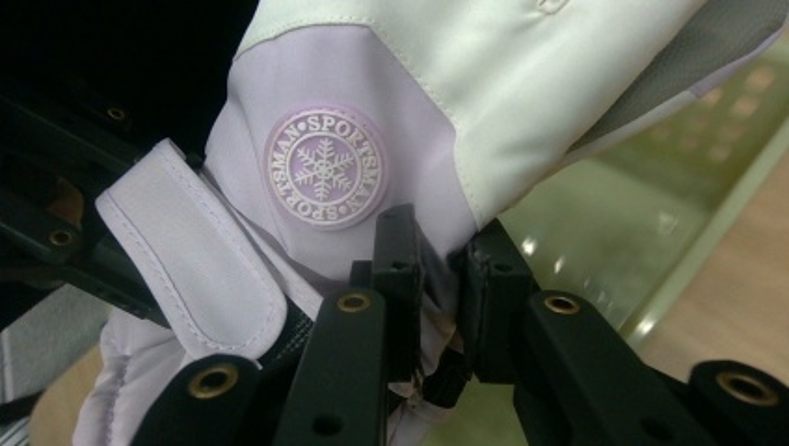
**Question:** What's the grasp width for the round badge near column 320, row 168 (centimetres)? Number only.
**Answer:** 2.7

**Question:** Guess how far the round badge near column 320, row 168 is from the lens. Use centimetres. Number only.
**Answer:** 9.1

